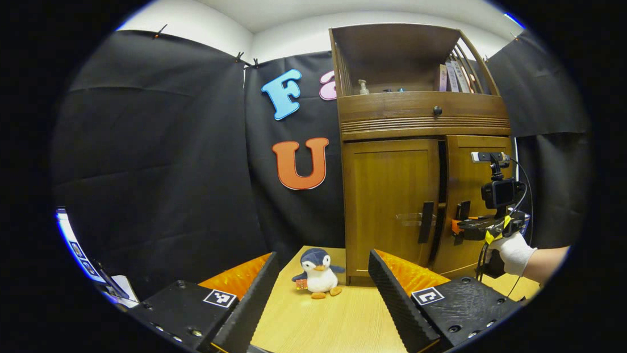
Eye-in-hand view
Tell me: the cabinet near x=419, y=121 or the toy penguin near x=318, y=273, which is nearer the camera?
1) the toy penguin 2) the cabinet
2
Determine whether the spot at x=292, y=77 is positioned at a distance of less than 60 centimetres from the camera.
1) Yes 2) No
2
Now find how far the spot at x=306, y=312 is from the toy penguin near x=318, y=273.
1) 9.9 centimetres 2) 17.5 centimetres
2
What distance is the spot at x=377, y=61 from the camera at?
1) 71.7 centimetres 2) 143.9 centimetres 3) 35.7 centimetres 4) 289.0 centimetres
1
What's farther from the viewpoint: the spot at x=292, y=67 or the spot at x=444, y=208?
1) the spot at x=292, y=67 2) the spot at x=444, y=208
1
